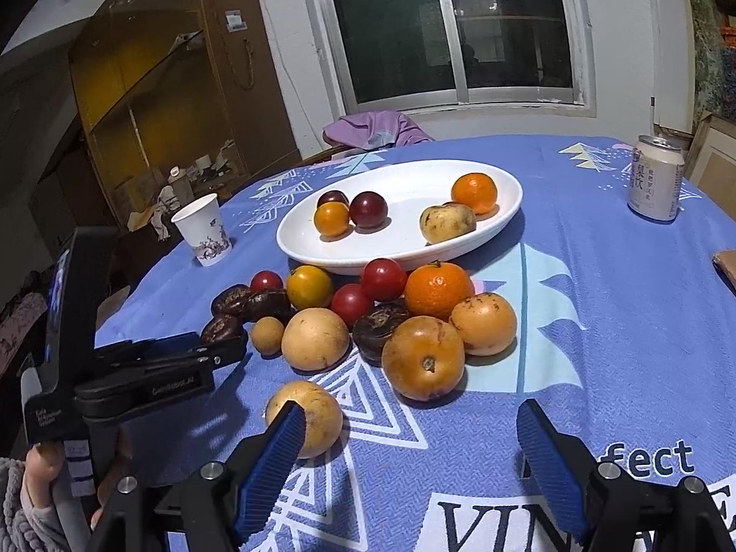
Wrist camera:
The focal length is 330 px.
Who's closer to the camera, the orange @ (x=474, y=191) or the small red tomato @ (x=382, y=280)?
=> The small red tomato.
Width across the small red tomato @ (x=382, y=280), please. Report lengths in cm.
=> I'd say 3.0cm.
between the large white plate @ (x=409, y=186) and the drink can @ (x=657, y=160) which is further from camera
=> Looks like the large white plate.
